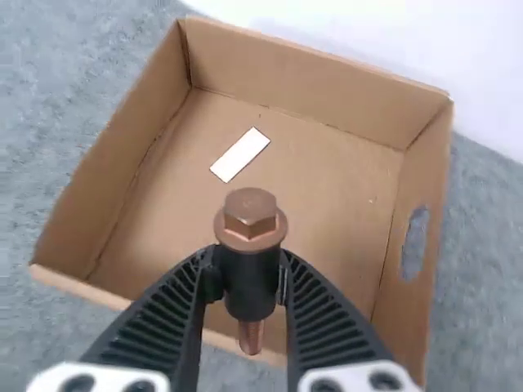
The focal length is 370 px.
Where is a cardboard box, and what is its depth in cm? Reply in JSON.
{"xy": [355, 157], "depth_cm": 29.1}
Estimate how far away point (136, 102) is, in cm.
22.9
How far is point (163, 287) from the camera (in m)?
0.10
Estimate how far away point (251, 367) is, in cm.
22.4
